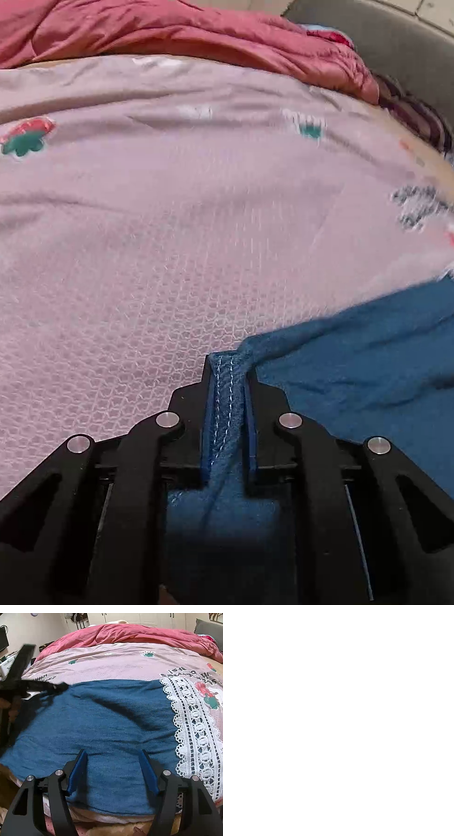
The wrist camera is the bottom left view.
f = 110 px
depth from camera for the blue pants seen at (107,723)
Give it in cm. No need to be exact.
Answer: Around 13 cm.
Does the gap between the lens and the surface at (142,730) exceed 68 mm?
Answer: yes
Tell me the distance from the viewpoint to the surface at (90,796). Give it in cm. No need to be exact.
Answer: 9 cm.
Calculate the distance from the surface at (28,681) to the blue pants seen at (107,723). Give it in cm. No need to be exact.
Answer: Somewhere around 15 cm.
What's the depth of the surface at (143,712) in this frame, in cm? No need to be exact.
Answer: The depth is 13 cm.
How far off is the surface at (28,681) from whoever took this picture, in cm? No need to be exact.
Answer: Roughly 12 cm from the viewpoint.
